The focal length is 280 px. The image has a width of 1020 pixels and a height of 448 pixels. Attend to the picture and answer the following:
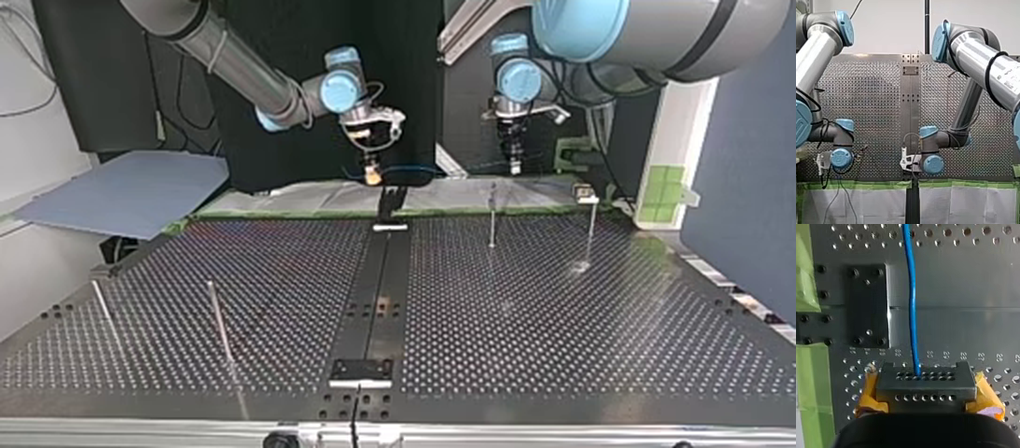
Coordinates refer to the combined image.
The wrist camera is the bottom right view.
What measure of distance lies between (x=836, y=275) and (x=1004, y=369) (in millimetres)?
226

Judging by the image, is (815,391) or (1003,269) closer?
(1003,269)

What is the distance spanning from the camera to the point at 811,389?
0.389m

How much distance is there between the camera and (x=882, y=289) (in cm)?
32.7

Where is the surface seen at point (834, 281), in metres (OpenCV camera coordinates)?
(-0.088, -0.065, 0.345)

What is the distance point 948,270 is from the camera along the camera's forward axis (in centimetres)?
30.7

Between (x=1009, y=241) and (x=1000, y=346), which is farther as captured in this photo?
(x=1000, y=346)

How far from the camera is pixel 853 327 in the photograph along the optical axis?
34.9 cm

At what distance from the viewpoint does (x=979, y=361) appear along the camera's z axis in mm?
319

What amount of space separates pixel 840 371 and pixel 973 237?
0.229 m

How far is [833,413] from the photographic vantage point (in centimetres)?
38.8

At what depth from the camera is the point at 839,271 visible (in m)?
0.341

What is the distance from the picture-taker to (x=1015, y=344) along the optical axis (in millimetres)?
304

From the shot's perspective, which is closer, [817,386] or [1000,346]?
[1000,346]

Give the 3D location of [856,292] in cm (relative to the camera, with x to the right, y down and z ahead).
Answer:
(-6.1, -5.1, 33.8)

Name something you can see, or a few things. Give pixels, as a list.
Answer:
- cable [911, 294]

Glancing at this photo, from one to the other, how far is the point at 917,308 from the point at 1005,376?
127 mm

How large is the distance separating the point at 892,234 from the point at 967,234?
3.21 inches
